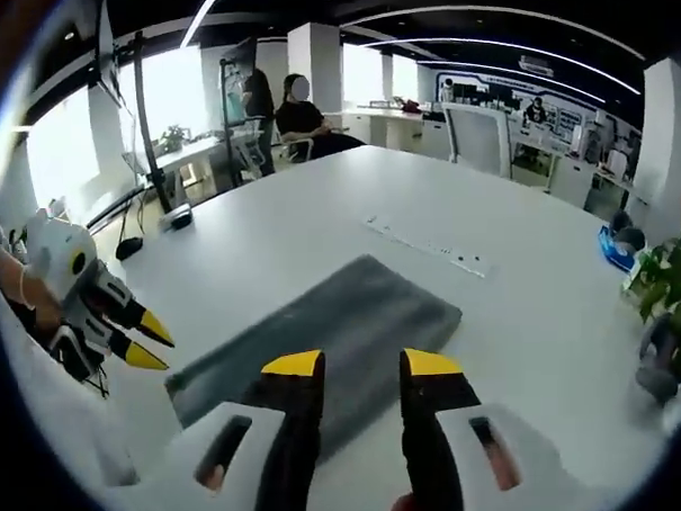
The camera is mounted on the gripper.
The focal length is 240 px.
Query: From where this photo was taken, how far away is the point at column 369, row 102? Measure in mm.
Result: It's 4697 millimeters away.
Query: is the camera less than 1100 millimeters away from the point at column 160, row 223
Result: Yes
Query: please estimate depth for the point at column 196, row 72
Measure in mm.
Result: That's 2678 millimeters.
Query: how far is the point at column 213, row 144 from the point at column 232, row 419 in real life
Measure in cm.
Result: 247.5 centimeters or so.
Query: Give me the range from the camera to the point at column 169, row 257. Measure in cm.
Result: 43.2 centimeters, roughly.
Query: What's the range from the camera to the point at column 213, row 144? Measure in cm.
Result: Around 189.7 centimeters.
